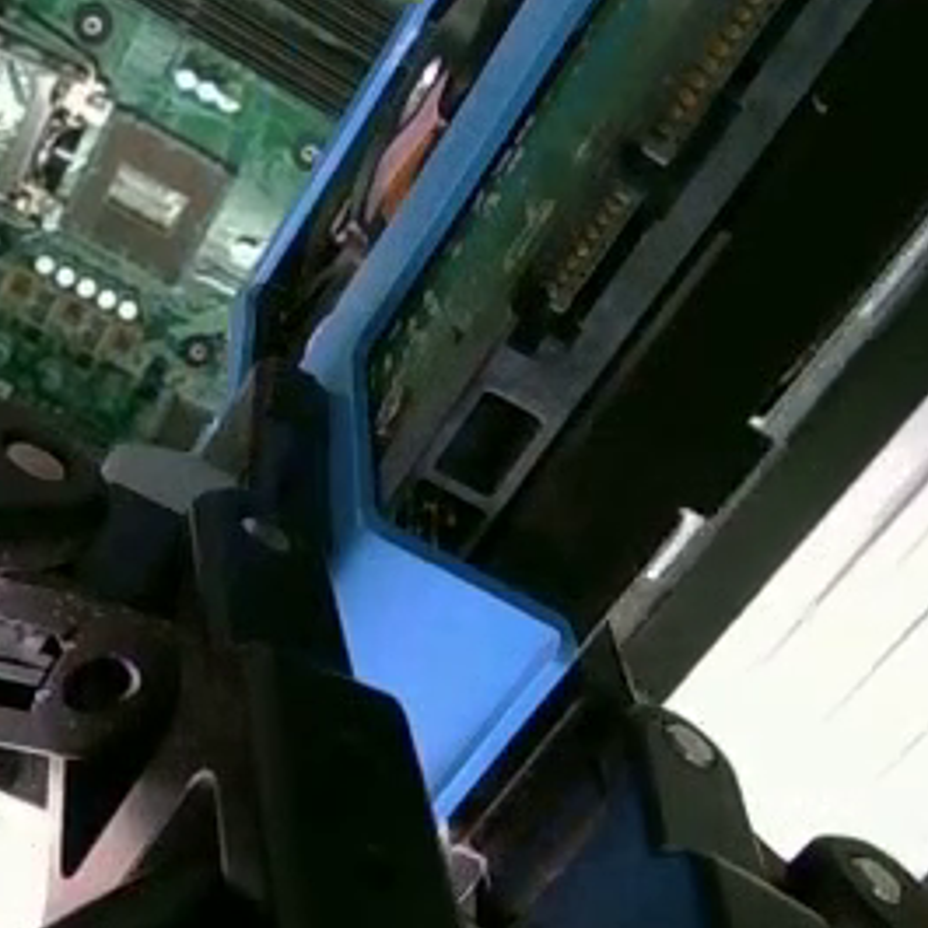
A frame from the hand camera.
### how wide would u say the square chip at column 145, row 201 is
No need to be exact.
0.04 m

